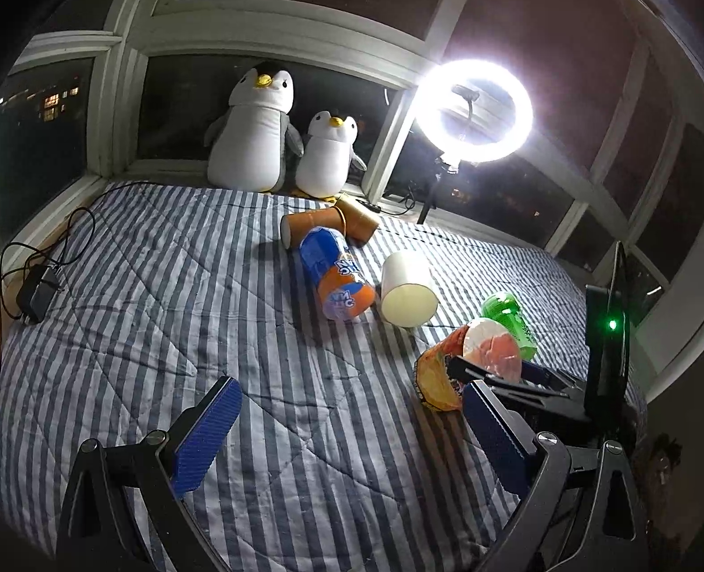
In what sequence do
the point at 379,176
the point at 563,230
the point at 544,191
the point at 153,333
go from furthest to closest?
1. the point at 563,230
2. the point at 544,191
3. the point at 379,176
4. the point at 153,333

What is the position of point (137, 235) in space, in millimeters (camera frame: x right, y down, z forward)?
(-321, -80, 318)

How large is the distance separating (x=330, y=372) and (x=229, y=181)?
42.8 centimetres

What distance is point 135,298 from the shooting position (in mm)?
245

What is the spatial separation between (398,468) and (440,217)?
28.14 inches

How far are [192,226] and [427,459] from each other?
44.6 centimetres

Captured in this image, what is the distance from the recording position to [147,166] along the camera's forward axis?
19.63 inches

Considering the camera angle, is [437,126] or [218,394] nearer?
[218,394]

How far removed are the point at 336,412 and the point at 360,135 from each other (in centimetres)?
62.1

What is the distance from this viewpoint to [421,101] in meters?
0.470

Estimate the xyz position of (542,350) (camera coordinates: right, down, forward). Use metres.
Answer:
(0.360, 0.119, 0.421)

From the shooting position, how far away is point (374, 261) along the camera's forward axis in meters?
0.460

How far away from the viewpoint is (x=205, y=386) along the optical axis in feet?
0.694

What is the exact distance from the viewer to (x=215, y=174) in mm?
477

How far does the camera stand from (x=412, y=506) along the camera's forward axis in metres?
0.179

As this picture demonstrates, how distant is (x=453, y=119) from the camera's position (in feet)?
1.814

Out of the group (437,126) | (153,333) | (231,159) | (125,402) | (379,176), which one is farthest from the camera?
(379,176)

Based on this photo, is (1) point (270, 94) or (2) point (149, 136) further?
(2) point (149, 136)

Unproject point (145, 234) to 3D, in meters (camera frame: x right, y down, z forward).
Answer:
(-0.310, -0.082, 0.325)

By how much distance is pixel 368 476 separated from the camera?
0.641 feet

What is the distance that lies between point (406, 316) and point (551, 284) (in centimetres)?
61.3

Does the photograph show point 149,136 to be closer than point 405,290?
No

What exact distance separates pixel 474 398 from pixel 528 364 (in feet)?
0.607
